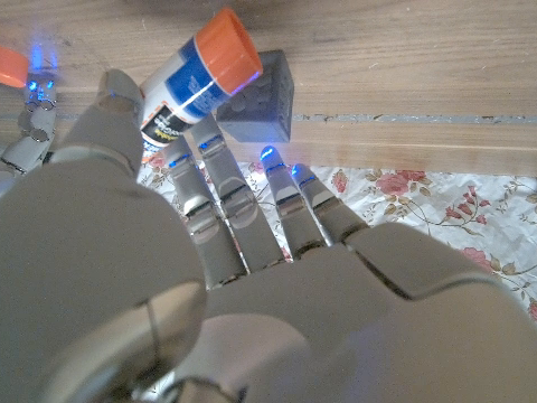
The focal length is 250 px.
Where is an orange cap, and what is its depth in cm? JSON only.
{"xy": [7, 71], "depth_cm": 23.5}
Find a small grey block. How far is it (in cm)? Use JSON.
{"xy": [255, 113], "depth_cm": 20.2}
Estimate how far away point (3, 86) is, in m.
0.320
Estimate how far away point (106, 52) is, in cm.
22.5
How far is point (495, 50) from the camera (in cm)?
17.7
